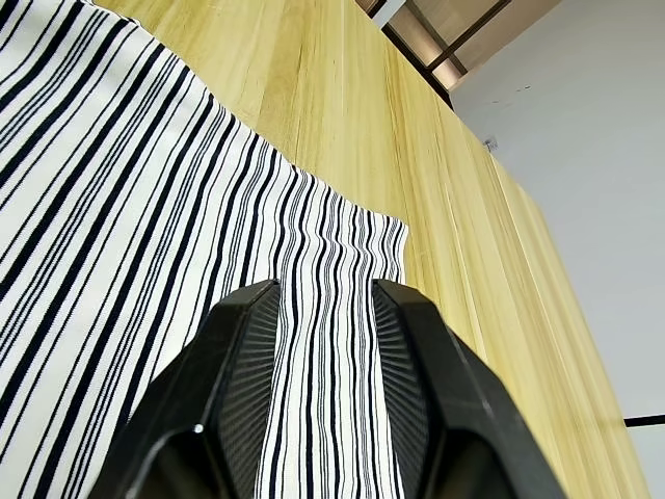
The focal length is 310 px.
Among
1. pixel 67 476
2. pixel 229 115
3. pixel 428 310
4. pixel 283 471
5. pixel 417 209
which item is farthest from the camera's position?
pixel 417 209

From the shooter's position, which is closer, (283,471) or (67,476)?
(67,476)

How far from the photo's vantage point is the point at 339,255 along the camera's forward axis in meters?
0.238

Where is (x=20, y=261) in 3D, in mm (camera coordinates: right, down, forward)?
(-115, -2, 115)

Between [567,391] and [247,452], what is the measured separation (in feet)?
1.813

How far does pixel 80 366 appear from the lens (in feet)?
0.376

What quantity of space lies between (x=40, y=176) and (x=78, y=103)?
1.86 inches

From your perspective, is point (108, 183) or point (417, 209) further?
point (417, 209)

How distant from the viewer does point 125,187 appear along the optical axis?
15.4 centimetres

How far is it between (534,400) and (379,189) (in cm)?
30.7

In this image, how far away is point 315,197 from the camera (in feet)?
0.815

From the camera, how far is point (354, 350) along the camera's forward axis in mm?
212

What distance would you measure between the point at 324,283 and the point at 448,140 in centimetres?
43.8

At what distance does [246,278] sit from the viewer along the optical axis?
7.01 inches

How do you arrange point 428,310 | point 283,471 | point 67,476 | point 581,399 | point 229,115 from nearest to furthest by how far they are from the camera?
point 428,310 < point 67,476 < point 283,471 < point 229,115 < point 581,399

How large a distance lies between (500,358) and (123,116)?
0.396 m

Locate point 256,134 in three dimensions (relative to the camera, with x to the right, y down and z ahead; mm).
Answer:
(-56, -96, 230)

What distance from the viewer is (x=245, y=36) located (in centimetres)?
27.1

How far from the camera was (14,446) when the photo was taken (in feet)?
0.307

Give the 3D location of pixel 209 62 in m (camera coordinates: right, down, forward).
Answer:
(-0.089, -0.148, 0.228)

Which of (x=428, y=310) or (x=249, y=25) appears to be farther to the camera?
(x=249, y=25)

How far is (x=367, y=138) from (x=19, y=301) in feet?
1.055

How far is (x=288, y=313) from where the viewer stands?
0.188m
